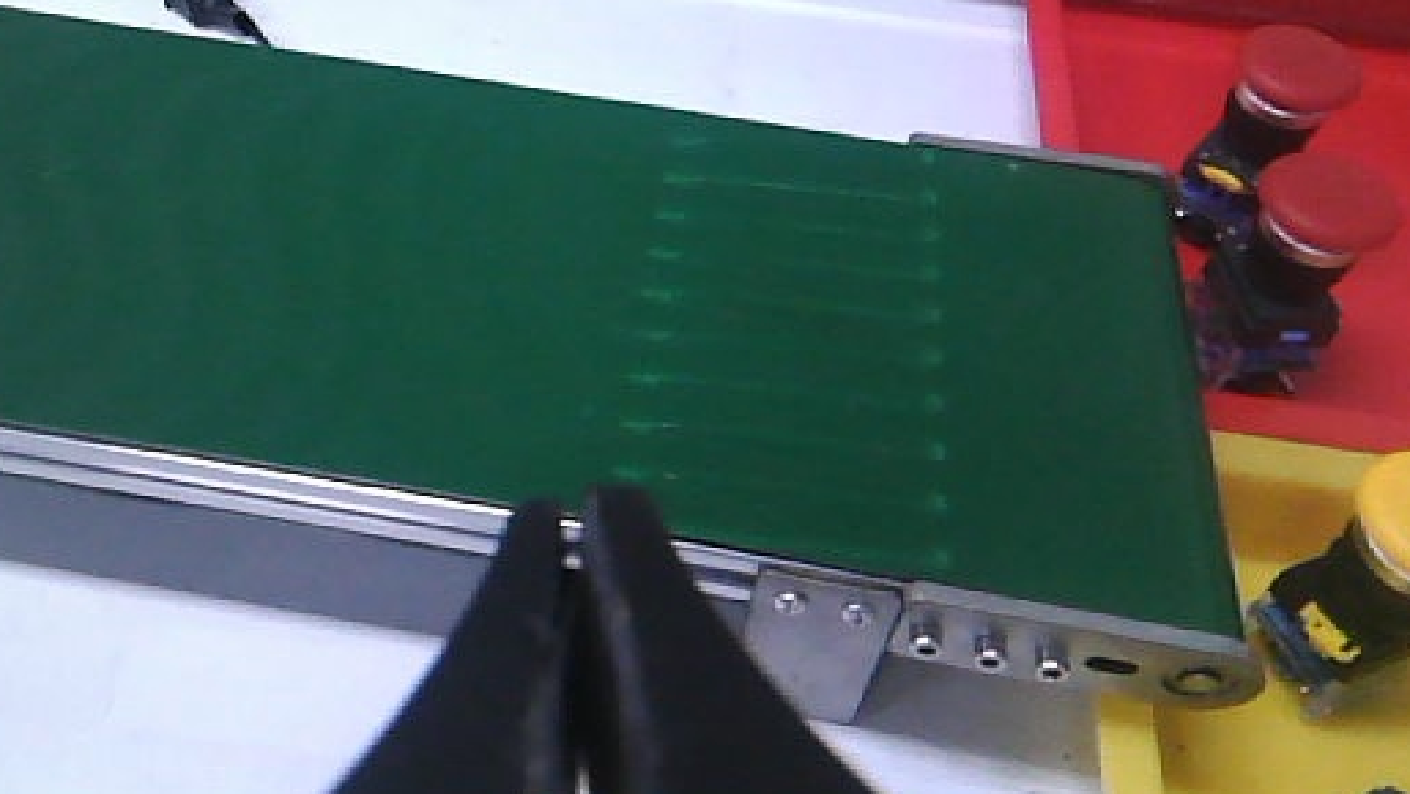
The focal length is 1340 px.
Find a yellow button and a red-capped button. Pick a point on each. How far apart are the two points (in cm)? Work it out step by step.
Yellow button: pixel (1405, 488), depth ≈ 32.3 cm
Red-capped button: pixel (1301, 72), depth ≈ 42.3 cm
Gap in the image plane ≈ 11.4 cm
Depth gap = 42.3 - 32.3 = 10.0 cm
Distance = √(gap in the image plane² + depth gap²) = √(11.4² + 10.0²) = 15.2 cm
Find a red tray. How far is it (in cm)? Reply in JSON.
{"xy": [1143, 4], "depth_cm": 55.5}
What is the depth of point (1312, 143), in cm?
51.1
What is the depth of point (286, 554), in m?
0.343
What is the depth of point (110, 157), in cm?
38.4
